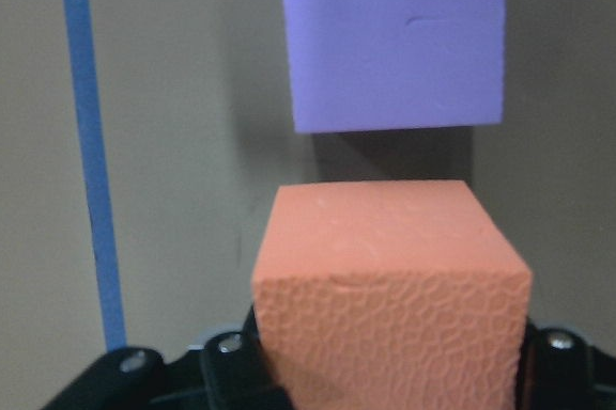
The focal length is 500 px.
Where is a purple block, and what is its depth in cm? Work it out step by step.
Position in the image: (395, 24)
Edges: (286, 25), (504, 25)
Size in the image = 504 - 286 = 218 px
Actual size ≈ 6.0 cm
Depth = focal length * actual size / size in the image = 500 * 6.0 / 218 = 13.8 cm
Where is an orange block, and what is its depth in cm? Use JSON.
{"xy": [389, 290], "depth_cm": 10.6}
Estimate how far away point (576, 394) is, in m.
0.094
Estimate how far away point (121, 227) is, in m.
0.218
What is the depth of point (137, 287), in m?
0.224
